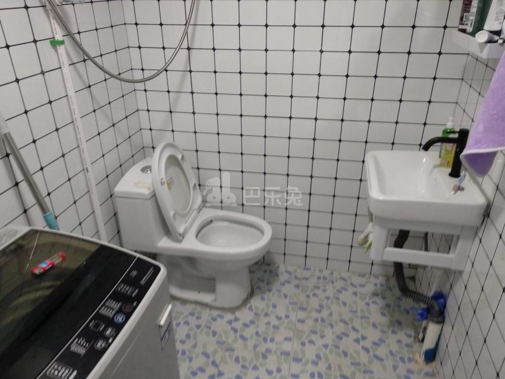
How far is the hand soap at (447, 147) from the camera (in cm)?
146.2
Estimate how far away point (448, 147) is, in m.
1.440
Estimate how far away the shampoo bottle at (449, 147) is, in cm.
146.2
